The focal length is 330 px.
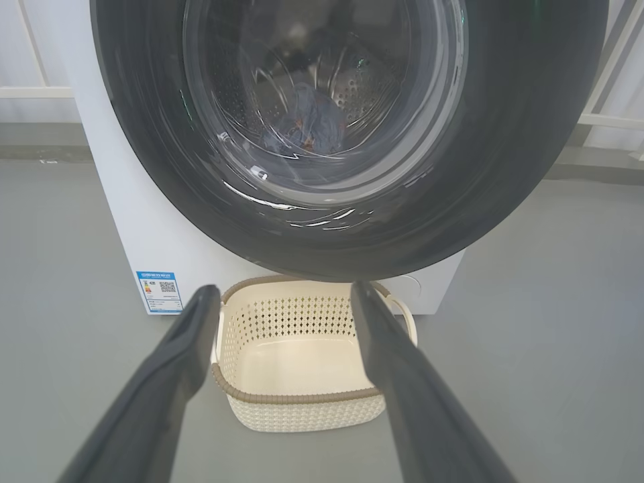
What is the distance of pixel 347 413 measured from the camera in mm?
418

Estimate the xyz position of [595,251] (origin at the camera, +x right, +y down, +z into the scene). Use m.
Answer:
(0.761, 0.027, 0.946)

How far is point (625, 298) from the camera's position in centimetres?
78.7

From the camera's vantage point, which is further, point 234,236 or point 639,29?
point 639,29

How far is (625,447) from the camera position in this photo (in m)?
0.498

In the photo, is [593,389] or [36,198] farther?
[36,198]

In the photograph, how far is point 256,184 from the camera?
43.2 centimetres

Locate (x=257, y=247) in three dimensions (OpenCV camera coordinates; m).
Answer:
(-0.084, 0.008, 0.424)

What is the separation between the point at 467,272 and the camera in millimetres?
818

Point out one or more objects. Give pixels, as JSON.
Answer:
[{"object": "clothes", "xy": [312, 124]}]

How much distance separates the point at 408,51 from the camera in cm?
39.3

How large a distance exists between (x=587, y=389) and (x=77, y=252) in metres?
1.044

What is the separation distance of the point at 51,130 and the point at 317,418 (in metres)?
1.157

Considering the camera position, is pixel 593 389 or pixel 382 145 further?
pixel 593 389

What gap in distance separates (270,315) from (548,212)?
40.13 inches

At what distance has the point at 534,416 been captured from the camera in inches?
20.86

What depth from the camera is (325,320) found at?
0.604 metres

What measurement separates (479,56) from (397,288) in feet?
1.266
